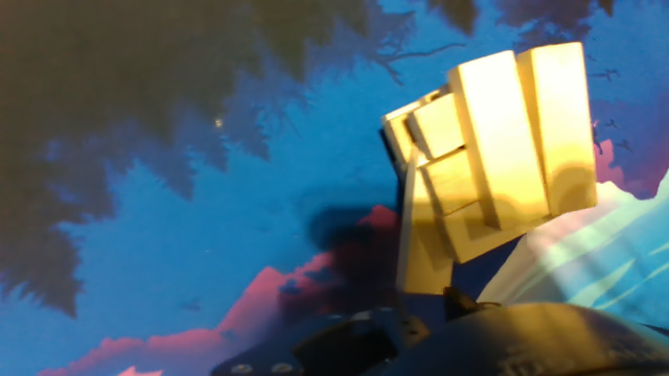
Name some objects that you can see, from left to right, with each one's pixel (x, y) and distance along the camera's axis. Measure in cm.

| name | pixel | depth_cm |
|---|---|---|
| yellow wooden block | [425, 261] | 23.5 |
| yellow wooden block | [435, 127] | 21.7 |
| yellow wooden block | [450, 180] | 22.0 |
| yellow wooden block | [468, 234] | 22.3 |
| yellow wooden block | [492, 114] | 20.8 |
| yellow wooden block | [553, 77] | 21.2 |

